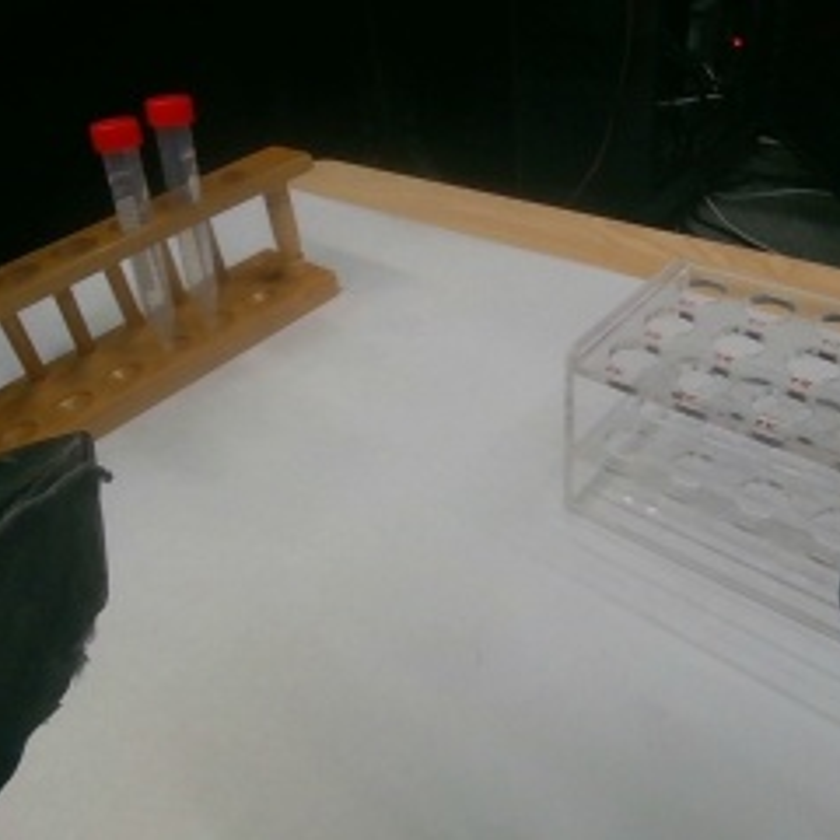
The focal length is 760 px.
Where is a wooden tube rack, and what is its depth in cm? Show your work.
Pixel: (82, 393)
Edges: (64, 238), (140, 410)
Span in the image = √((140 − 64)² + (410 − 238)²) = 188 px
Physical span ≈ 9.0 cm
Distance from the camera = focal length × physical span / span in the image = 760 × 9.0 / 188 = 36.4 cm
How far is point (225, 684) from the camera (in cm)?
25.6
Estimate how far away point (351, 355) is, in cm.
40.5
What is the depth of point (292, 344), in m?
0.423
